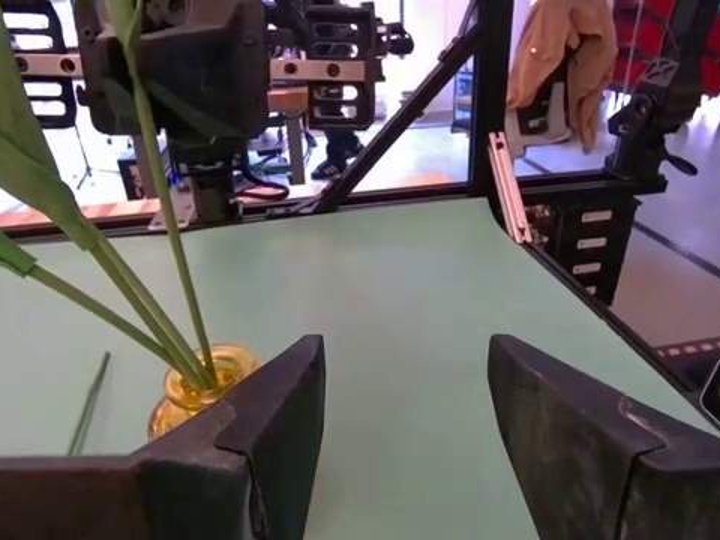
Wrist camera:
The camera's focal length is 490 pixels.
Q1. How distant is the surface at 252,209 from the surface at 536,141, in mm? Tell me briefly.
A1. Roughly 2203 mm in a straight line.

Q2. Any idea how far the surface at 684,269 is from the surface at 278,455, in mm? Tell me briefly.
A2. Somewhere around 2670 mm.

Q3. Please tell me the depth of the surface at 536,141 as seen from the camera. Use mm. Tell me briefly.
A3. Depth: 2509 mm.

